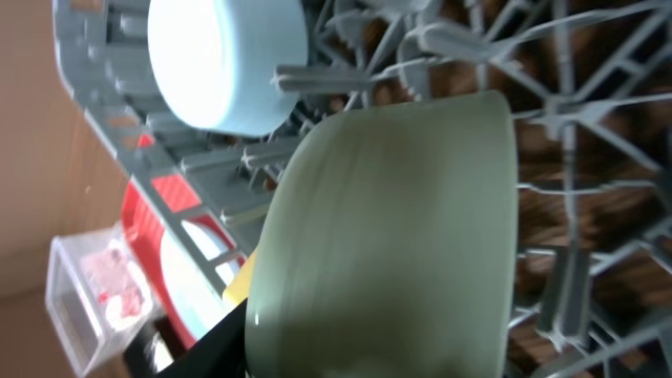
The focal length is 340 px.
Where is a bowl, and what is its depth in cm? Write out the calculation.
Location: (389, 242)
Edge pixels: (261, 234), (517, 234)
Span in the image = 517 − 261 = 256 px
Real span ≈ 5.3 cm
Distance = focal length × real span / span in the image = 340 × 5.3 / 256 = 7.0 cm
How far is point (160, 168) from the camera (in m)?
0.294
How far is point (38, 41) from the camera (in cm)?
48.0
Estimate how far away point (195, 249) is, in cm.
26.5
